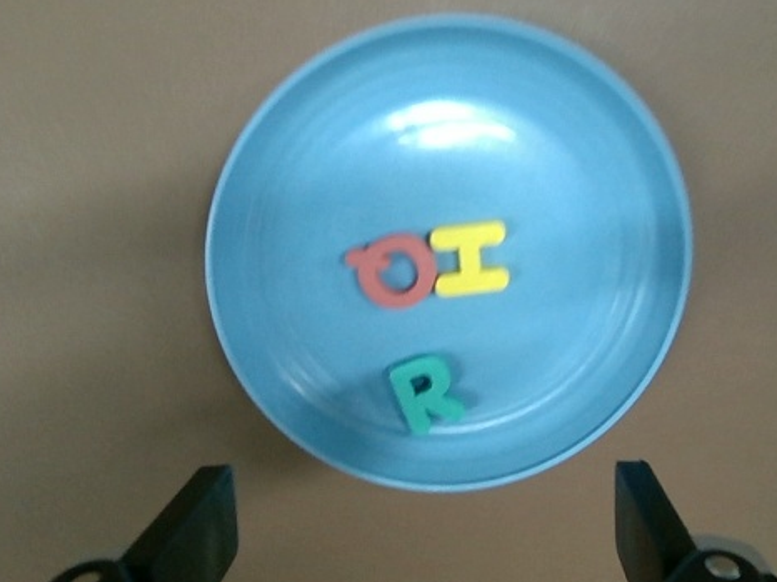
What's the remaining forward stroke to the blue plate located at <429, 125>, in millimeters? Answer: 116 mm
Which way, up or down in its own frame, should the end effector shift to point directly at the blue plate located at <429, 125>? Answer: up
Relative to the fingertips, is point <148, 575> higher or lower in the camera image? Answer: lower
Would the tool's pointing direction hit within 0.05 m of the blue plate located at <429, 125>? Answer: no
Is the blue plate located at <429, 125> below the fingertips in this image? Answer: no
